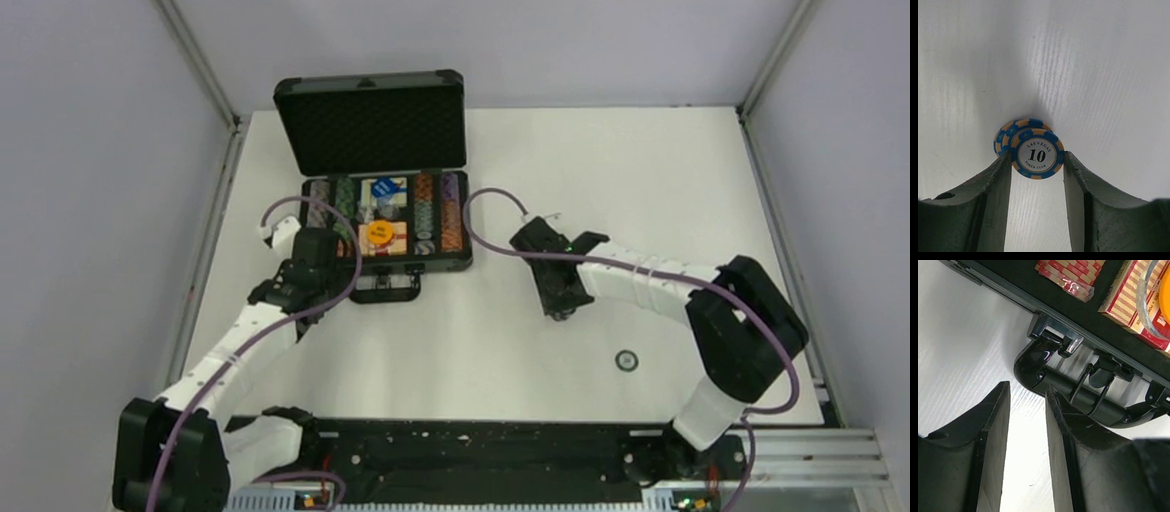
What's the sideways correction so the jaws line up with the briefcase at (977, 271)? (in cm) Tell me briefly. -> Close to 2.9 cm left.
